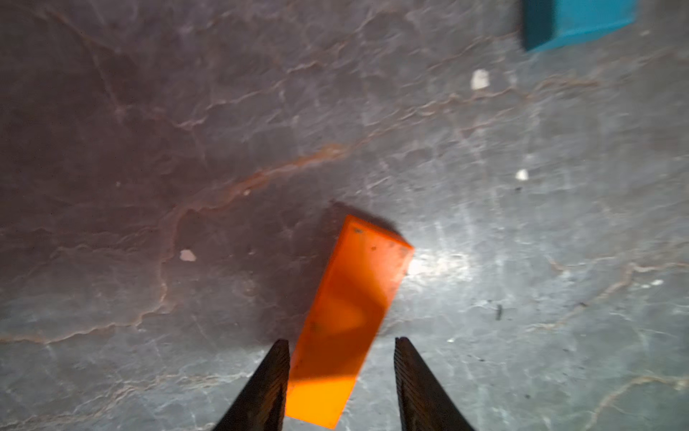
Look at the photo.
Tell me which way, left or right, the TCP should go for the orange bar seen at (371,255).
right

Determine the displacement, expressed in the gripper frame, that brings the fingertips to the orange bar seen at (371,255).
right: 1.2 cm / up: 3.1 cm / forward: 1.7 cm

